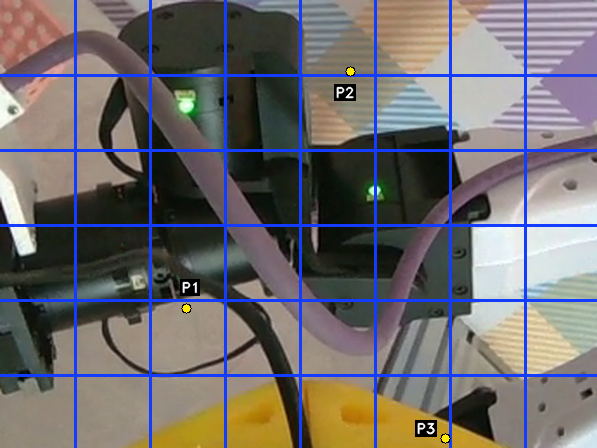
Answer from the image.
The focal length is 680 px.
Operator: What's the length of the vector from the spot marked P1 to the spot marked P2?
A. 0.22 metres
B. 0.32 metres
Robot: B.
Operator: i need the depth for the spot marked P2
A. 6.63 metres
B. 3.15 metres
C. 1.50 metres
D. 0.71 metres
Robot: D.
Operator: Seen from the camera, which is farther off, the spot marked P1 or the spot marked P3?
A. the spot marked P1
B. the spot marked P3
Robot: A.
